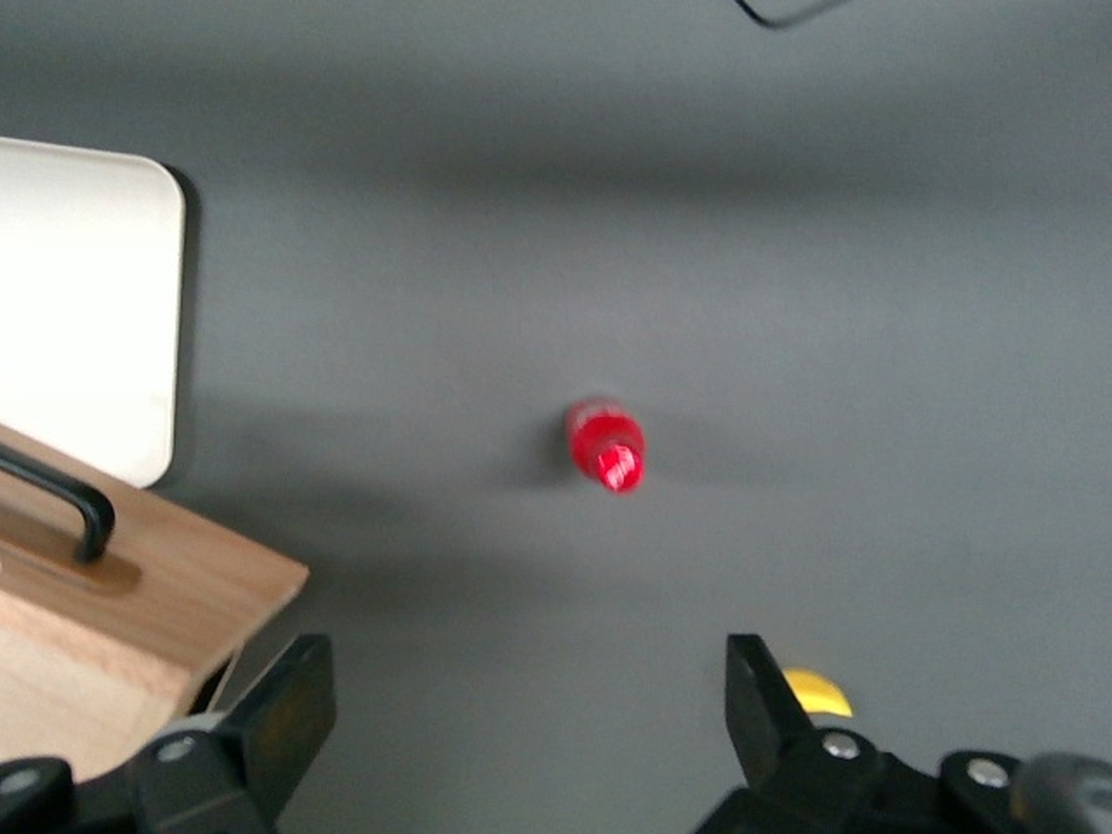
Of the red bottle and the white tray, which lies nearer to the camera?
The red bottle.
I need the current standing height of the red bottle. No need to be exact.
0.19m.
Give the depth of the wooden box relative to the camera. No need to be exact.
0.27m.
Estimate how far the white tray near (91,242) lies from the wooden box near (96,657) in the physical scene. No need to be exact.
0.41m.
